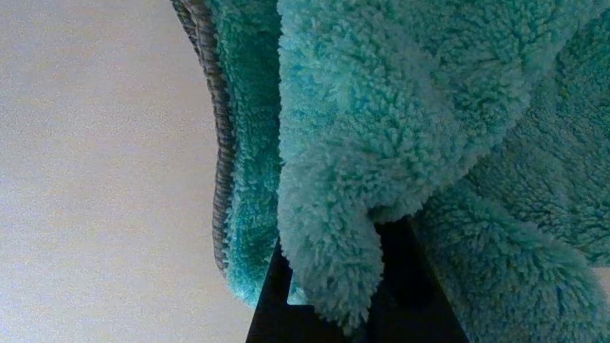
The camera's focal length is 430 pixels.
Camera distance of the pale tabletop at <38, 181>, in millimetres? Digits only. 127
How far does point <153, 131> lie from the point of view of this shot, in millimetres? Digits only. 120
what is distance of point <150, 106> to the camera
(in millimetres) Digits only. 118
Let me know the depth of point <48, 308>. (in millimetres) Digits only. 137
Find the distance between point <82, 73> and the camera. (in millimetres) Digits only. 118
